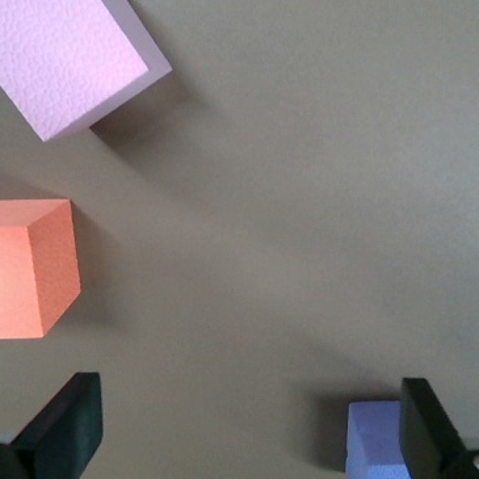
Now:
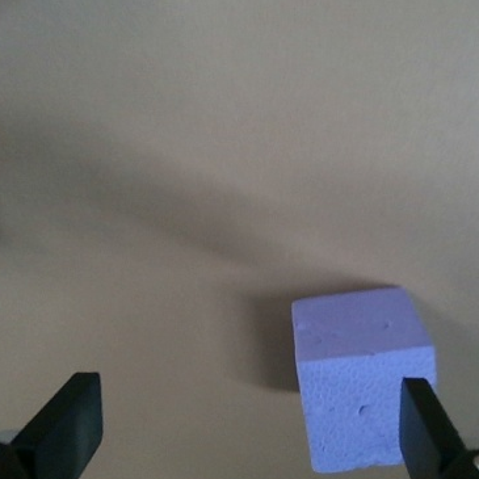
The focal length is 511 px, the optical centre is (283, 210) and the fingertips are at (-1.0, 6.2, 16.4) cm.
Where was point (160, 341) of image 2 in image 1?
[239, 422]
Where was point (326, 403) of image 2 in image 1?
out of view
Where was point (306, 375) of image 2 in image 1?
[373, 475]
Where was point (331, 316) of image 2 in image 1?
[384, 422]
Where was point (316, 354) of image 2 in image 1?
[381, 460]
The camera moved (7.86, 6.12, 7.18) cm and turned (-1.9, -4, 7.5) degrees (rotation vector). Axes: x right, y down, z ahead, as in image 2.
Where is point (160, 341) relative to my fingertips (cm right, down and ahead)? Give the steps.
Match in image 1: (239, 422)
Lens distortion: small
Corrected for the turn = (239, 422) rotated by (1.9, 4, -7.5) degrees = (302, 404)
Disparity in x = 302 - 160 = 142 px
Pixels from centre = 302 - 283 = 19 px
Depth = (focal length * move right - pixels from centre * move ahead) / disparity = (511 * 7.86 - 19 * 7.18) / 142 = (4016.46 - 136.42) / 142 = 3880.04 / 142 = 27.3 cm
Right of the camera = (x - centre x) * depth / focal length = (160 - 283) * 27.3 / 511 = -6.6 cm
Down from the camera = (y - centre y) * depth / focal length = (341 - 210) * 27.3 / 511 = 7.0 cm
From the fingertips = (right, down, depth) - fingertips = (-6.6, 7.0, 27.3) - (-1.0, 6.2, 16.4) = (-5.6, 0.8, 10.9) cm
Is that point where the fingertips would close? no
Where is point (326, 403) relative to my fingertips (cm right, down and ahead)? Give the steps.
Match in image 1: out of view, so can't triangulate
Estimated depth ~ 21.5 cm
Right of the camera = (x - centre x) * depth / focal length = (326 - 283) * 21.5 / 511 = 1.8 cm
Down from the camera = (y - centre y) * depth / focal length = (403 - 210) * 21.5 / 511 = 8.1 cm
From the fingertips = (right, down, depth) - fingertips = (1.8, 8.1, 21.5) - (-1.0, 6.2, 16.4) = (2.8, 1.9, 5.1) cm
Is that point where the fingertips would close? no
